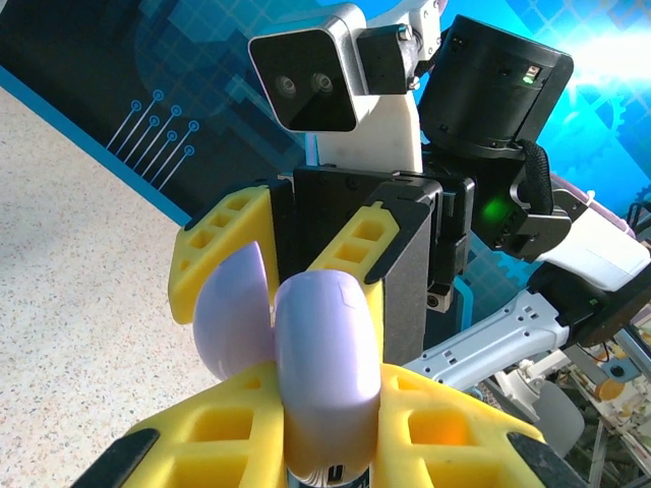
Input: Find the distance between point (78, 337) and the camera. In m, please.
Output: About 0.386 metres
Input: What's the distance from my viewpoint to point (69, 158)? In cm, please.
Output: About 57.7 centimetres
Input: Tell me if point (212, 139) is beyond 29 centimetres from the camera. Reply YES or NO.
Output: YES
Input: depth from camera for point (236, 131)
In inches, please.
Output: About 26.2 inches
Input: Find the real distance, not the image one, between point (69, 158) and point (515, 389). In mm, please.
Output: About 1342 millimetres
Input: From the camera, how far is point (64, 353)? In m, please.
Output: About 0.365 metres
